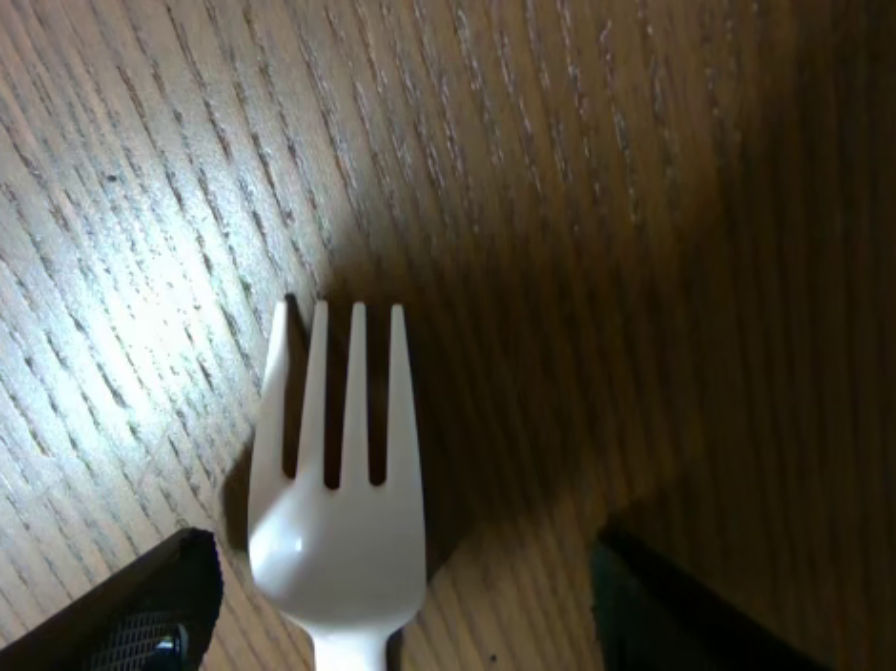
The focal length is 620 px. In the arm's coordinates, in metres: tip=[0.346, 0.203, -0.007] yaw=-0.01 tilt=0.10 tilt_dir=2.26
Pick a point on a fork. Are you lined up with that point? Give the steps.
Fork: at (338, 540)
Going straight down, the gripper lands at: (394, 563)
Gap right in the image ≈ -0.007 m
Gap up in the image ≈ 0.010 m
Image right, in the arm's axes = (cos(yaw), sin(yaw)) = (cos(-0.01), sin(-0.01)) = (1.000, -0.010)
Image up, in the arm's axes = (-sin(yaw), cos(yaw)) = (0.010, 1.000)
Move = gap right × image right + gap up × image up = -0.007 × (1.000, -0.010) + 0.010 × (0.010, 1.000) = (-0.007, 0.010) m
Goal = tip + move = (0.346, 0.203) + (-0.007, 0.010) = (0.339, 0.213) m
Distance to move = √((-0.007)² + 0.010²) = 0.012 m
Lined up (within 0.02 m)? 0.012 < 0.02, so yes
